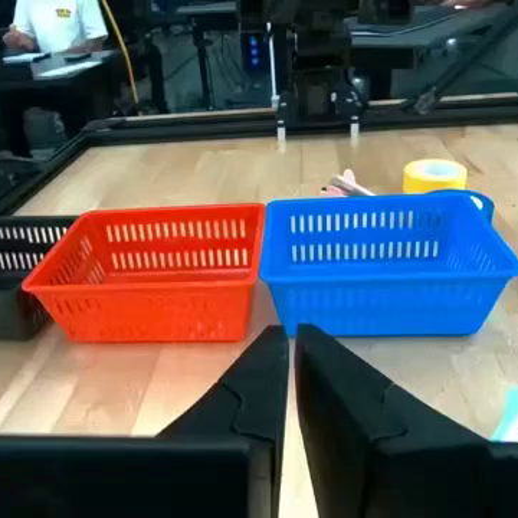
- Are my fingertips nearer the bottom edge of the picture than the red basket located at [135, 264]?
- yes
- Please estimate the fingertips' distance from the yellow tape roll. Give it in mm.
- 381 millimetres
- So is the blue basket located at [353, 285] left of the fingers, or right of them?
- right
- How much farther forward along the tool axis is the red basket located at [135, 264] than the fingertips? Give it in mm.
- 283 millimetres
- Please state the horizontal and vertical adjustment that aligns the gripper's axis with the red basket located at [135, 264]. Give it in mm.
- left by 105 millimetres / down by 82 millimetres
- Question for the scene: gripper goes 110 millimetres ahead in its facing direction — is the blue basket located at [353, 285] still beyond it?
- yes
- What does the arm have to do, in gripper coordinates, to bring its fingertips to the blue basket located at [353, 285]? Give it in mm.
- right by 55 millimetres / down by 53 millimetres / forward by 165 millimetres
